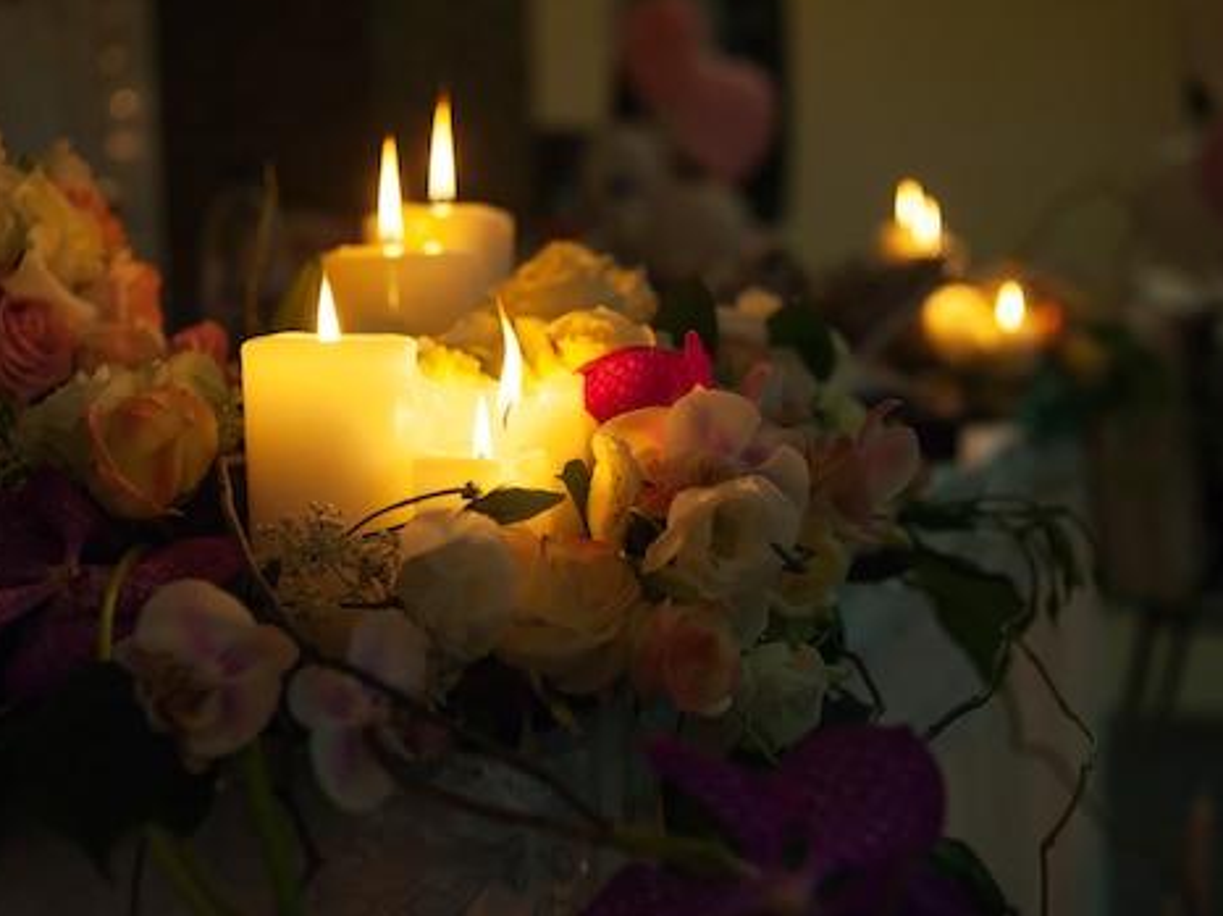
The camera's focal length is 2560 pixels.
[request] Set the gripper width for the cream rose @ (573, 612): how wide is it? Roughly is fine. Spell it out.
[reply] Six centimetres
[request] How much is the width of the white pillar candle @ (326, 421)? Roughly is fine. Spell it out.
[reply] Seven centimetres
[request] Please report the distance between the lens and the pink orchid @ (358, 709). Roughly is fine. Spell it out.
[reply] Ninety-three centimetres
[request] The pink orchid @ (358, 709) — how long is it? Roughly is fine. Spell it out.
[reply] Seven centimetres
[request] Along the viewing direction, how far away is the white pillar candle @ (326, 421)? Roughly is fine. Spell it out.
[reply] One hundred three centimetres
